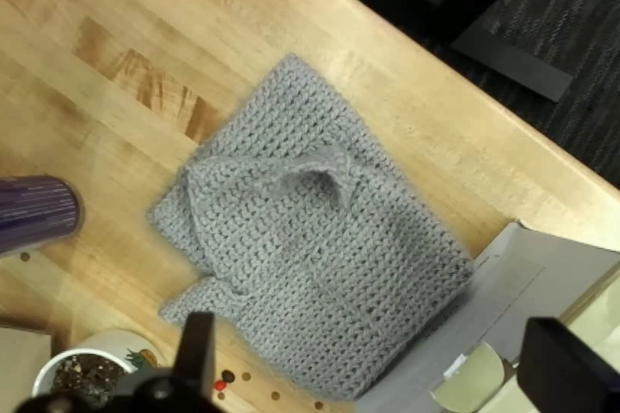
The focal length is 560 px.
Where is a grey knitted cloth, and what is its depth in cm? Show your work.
Location: (292, 213)
Edge pixels: (231, 320), (388, 158)
Apparent size = √((388 − 231)² + (320 − 158)²) = 226 px
True size ≈ 14.7 cm
Depth = focal length × true size / apparent size = 560 × 14.7 / 226 = 36.4 cm
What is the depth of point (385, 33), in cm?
34.9
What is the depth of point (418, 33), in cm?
123.9
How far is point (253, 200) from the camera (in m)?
0.36
